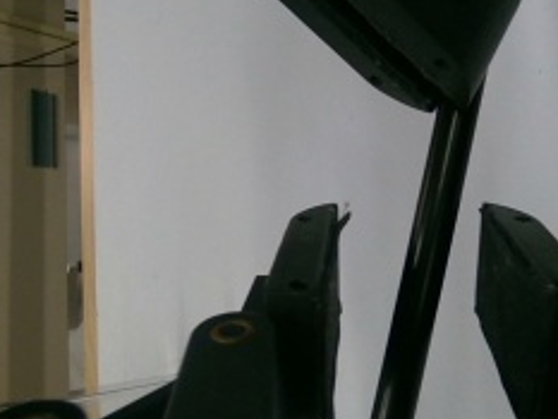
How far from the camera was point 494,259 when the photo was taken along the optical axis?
90mm

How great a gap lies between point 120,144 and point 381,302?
0.29 metres

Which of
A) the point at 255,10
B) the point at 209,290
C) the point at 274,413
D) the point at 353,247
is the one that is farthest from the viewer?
the point at 209,290

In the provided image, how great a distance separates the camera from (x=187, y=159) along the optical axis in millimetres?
344

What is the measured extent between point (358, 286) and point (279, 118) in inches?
3.94

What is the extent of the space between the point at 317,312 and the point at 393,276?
13.5 cm

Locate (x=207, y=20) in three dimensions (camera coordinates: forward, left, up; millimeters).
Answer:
(335, 43, 118)

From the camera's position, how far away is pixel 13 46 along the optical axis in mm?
1530

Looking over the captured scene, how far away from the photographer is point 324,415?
0.08 meters

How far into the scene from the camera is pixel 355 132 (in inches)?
8.86

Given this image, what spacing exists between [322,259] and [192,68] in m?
0.28

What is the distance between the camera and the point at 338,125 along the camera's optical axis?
23.4cm

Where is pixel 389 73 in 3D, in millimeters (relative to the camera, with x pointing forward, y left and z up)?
(92, -20, 24)

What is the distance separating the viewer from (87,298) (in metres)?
0.54

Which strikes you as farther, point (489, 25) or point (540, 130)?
point (540, 130)

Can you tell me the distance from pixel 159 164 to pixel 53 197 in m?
1.25

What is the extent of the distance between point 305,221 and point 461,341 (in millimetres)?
107

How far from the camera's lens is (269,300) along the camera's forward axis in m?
0.08

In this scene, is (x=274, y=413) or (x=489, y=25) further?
(x=489, y=25)

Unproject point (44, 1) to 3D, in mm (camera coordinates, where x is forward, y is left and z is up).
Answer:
(1614, 664, 599)

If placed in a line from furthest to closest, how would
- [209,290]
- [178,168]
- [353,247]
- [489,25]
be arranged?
1. [178,168]
2. [209,290]
3. [353,247]
4. [489,25]

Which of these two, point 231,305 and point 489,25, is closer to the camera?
point 489,25

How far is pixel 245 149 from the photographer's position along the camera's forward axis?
0.29 meters
